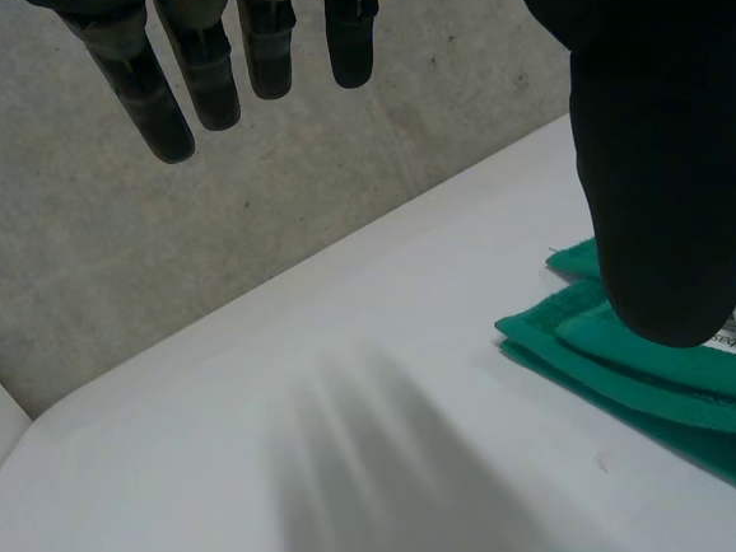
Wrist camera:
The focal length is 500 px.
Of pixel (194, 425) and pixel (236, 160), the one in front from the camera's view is pixel (194, 425).
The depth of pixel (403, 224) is 61.0 centimeters.
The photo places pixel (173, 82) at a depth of 58.8 centimeters.
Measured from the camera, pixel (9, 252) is 58.1 centimeters away.
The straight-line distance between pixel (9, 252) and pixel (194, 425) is 37.4 centimeters.
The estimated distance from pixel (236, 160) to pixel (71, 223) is 20.8 centimeters.
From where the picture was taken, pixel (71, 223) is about 59.2 centimeters away.
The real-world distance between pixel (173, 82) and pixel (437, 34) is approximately 34.6 centimeters.
